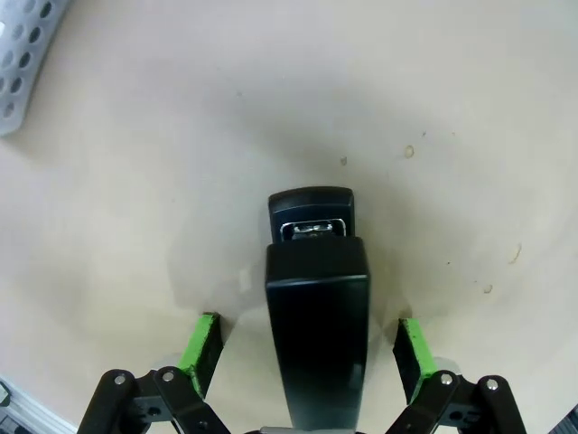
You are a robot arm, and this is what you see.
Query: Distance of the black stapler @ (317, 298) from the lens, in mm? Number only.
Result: 80
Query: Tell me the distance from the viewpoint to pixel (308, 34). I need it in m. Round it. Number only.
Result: 0.11
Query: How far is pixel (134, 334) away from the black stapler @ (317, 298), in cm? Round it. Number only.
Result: 12
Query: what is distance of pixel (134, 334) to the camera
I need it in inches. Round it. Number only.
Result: 6
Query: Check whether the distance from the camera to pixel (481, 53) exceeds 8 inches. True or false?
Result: false
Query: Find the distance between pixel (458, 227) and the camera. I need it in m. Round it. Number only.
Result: 0.13
